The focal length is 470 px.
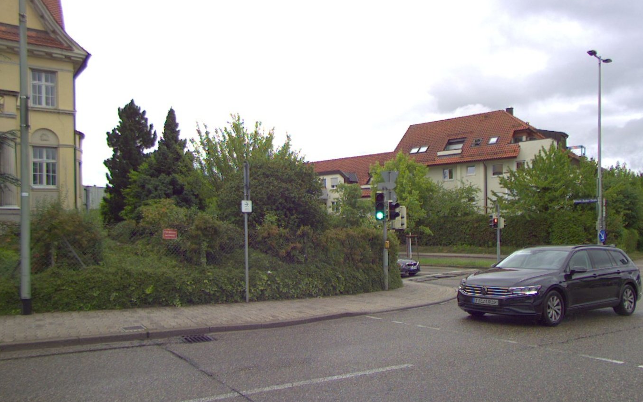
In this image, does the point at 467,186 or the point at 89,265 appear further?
the point at 467,186

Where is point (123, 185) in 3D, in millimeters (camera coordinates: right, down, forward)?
(-9046, -672, 20877)

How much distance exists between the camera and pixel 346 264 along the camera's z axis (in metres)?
13.2

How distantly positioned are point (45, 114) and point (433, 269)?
65.9 feet

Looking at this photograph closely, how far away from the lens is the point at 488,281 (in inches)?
381

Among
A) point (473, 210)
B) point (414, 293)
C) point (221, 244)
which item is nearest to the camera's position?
point (221, 244)

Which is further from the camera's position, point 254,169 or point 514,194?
point 514,194

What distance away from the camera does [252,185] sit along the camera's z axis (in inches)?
503

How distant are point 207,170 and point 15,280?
29.7 feet

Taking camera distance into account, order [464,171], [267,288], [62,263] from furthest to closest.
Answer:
[464,171] > [267,288] > [62,263]

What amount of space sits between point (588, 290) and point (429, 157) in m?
42.7

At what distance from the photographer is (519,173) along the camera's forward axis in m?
37.3

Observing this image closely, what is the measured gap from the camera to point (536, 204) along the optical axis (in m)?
37.2

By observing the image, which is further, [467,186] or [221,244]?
[467,186]

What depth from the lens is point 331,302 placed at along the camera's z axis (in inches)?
408

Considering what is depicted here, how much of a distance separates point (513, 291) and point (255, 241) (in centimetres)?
715

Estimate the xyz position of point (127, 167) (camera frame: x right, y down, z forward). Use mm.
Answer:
(-9087, -1522, 21421)

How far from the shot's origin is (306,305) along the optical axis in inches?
386

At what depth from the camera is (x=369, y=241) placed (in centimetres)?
1438

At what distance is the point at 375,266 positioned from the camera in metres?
14.2

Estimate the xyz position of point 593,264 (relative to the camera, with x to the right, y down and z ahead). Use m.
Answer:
(5.34, 1.22, 9.54)

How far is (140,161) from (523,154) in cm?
3722

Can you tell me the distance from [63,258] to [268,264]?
4.53 meters
